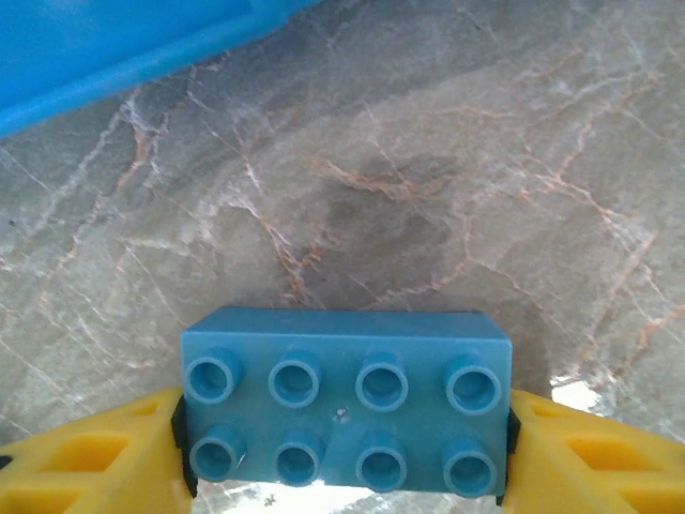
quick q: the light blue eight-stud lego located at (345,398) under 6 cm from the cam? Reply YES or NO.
NO
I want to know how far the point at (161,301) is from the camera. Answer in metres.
Approx. 0.102 m
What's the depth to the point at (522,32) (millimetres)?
Approx. 88 mm
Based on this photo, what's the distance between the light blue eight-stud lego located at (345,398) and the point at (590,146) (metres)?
Approx. 0.074 m
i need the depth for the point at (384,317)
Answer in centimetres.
Approx. 9.1 cm
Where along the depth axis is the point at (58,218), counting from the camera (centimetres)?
Approx. 10.2 cm
